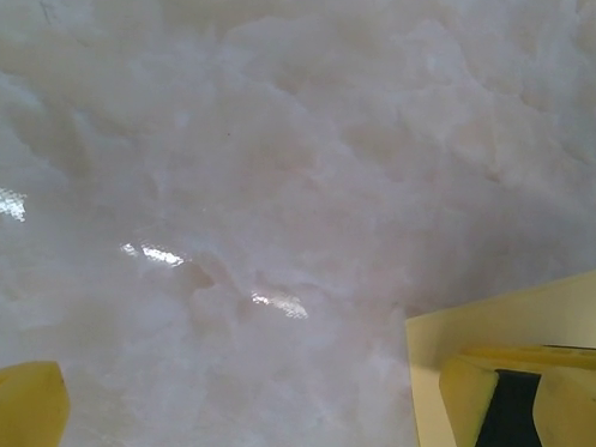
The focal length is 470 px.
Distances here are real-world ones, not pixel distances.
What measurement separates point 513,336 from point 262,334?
0.430 ft

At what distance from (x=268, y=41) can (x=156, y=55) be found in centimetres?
4.2

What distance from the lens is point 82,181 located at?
0.503ft

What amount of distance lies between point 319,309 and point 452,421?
63 millimetres

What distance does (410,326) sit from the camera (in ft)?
0.676

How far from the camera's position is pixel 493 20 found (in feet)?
0.730

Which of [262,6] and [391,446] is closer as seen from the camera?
[262,6]

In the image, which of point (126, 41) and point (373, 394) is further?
point (373, 394)

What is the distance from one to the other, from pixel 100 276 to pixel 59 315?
0.017m

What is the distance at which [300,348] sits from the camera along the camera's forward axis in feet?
0.608

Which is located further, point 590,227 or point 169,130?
point 590,227

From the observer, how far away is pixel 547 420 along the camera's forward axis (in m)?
0.091

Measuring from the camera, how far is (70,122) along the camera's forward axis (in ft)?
0.497

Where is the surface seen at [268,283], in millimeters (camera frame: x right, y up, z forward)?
(-11, -23, 180)

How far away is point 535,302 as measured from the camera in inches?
9.30

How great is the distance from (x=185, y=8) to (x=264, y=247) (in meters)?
0.090

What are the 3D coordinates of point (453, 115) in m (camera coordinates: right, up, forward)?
(0.071, 0.049, 0.213)

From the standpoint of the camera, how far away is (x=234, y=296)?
0.175 m

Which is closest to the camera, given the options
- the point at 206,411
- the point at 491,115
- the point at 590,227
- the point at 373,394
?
the point at 206,411

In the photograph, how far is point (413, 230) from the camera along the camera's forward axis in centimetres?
20.6

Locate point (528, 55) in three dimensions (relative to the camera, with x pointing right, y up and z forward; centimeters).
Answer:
(11.5, 8.4, 23.2)

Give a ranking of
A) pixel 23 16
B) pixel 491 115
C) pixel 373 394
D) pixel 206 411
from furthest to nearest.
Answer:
pixel 491 115 → pixel 373 394 → pixel 206 411 → pixel 23 16

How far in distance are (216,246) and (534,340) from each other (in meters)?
0.170
